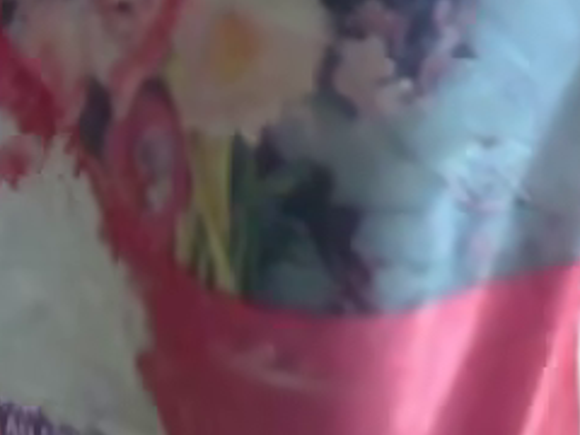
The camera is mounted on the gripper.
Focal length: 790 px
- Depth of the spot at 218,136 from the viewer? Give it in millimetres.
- 72 mm.
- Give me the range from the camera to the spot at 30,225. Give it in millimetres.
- 112 mm.
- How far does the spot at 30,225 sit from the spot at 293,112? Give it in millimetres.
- 57 mm.
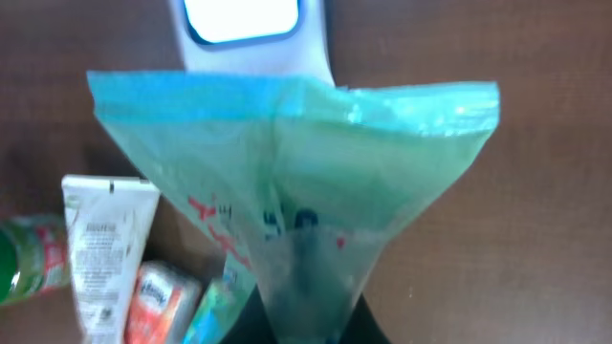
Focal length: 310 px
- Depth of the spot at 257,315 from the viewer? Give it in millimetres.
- 66 mm.
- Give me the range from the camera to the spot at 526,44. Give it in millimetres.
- 197 mm.
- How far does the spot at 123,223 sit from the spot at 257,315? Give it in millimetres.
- 225 mm.
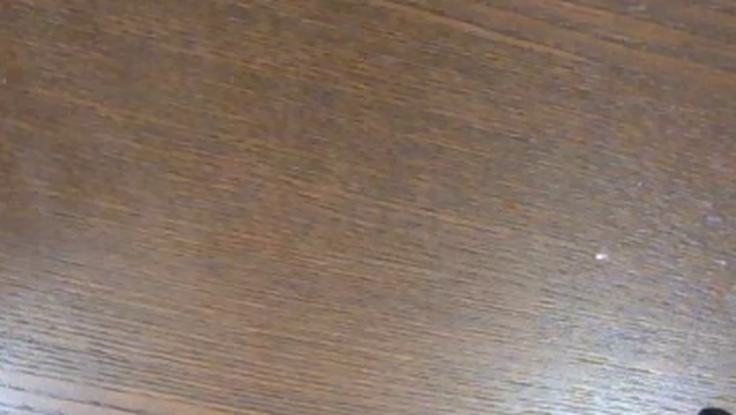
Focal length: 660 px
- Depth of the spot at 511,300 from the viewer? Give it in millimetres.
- 204 mm.
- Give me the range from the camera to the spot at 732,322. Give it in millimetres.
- 203 mm.
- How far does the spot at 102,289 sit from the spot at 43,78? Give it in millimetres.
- 67 mm.
